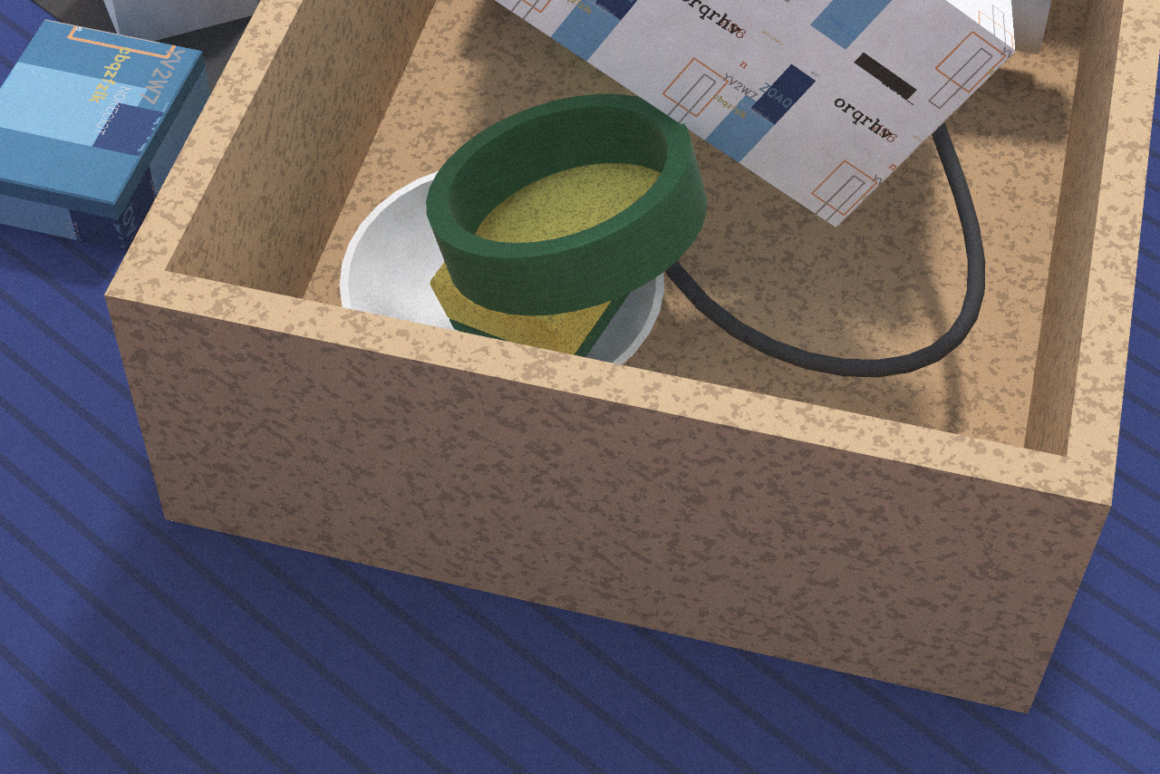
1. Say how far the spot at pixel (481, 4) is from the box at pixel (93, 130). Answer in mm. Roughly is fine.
181mm
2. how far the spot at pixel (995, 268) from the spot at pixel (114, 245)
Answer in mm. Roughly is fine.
340mm
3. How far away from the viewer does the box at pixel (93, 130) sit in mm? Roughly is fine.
763mm
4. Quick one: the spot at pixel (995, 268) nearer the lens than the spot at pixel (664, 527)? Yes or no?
no
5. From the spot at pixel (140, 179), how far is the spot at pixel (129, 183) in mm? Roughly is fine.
11mm
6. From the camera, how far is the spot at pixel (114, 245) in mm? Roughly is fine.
759mm
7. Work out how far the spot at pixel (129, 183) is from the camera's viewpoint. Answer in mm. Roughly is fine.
749mm
